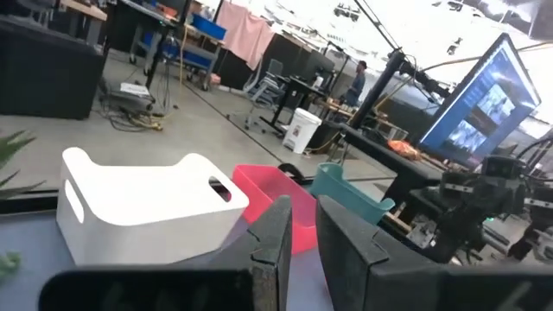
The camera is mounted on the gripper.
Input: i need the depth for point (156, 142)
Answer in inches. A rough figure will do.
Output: Roughly 98 in.
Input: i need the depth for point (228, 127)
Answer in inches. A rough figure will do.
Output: Roughly 150 in.
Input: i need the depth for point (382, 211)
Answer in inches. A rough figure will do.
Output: Roughly 26 in.
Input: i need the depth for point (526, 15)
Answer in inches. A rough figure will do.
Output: Roughly 134 in.
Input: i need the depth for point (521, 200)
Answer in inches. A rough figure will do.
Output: Roughly 19 in.
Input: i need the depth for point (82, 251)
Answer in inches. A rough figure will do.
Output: Roughly 10 in.
